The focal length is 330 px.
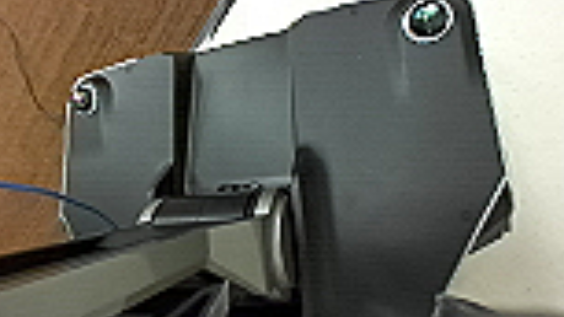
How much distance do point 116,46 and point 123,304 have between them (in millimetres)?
895

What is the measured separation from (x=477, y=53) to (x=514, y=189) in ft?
1.252

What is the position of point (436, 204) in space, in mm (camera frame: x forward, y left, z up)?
(361, -168, -50)

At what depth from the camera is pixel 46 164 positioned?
3.217 feet

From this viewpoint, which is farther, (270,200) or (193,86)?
(193,86)

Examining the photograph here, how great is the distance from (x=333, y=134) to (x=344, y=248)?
135 mm

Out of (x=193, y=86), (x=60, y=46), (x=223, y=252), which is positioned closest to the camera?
(x=223, y=252)

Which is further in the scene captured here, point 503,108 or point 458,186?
point 503,108

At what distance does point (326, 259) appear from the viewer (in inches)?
14.86

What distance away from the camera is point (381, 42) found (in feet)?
1.331

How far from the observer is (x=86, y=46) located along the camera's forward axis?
0.949 metres

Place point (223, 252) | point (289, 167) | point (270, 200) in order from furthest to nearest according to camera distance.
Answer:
point (289, 167)
point (270, 200)
point (223, 252)

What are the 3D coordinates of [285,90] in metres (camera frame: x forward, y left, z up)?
(0.475, -0.005, 0.097)

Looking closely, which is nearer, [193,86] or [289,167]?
[289,167]

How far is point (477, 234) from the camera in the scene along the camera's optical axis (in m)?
0.347

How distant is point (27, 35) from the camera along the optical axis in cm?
101.1

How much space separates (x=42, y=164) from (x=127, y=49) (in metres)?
0.432

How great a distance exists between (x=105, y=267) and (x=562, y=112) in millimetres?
744

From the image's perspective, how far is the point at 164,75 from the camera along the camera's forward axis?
523mm

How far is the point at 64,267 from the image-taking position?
18.0 cm

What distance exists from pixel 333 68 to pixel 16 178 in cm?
105.3

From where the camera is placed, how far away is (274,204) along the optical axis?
0.348m

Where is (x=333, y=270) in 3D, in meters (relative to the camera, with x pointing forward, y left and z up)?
(0.375, -0.058, -0.127)
